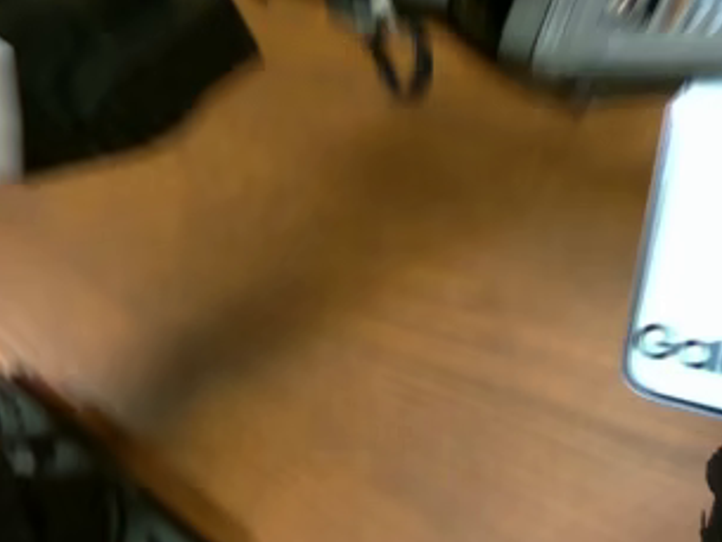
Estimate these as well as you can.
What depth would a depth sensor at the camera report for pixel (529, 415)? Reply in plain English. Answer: Pixel (529, 415) sits 39.6 centimeters from the camera.
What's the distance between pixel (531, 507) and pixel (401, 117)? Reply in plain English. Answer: The straight-line distance between pixel (531, 507) and pixel (401, 117) is 23.2 centimeters.
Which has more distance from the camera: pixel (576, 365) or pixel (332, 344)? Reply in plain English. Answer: Of pixel (332, 344) and pixel (576, 365), the one sitting further away is pixel (332, 344).
